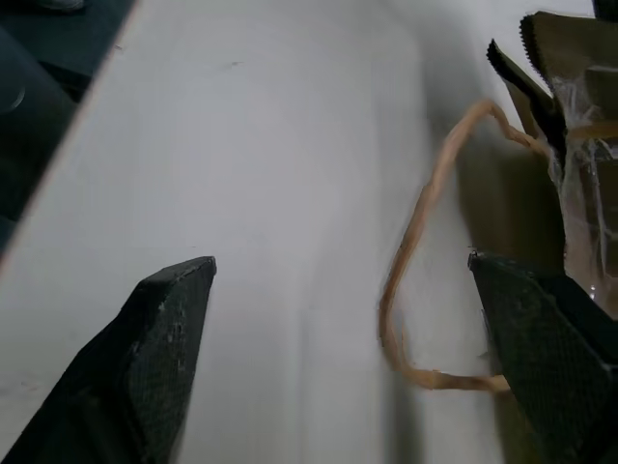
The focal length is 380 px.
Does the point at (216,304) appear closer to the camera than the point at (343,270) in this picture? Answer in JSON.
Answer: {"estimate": true}
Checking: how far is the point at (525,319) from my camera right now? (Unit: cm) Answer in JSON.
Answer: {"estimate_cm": 7.8}
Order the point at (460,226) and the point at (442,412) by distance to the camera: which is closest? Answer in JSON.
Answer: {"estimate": "point at (442,412)"}
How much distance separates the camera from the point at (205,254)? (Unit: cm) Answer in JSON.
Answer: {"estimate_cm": 11.7}
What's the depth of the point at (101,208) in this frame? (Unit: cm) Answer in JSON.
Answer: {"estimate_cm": 11.4}
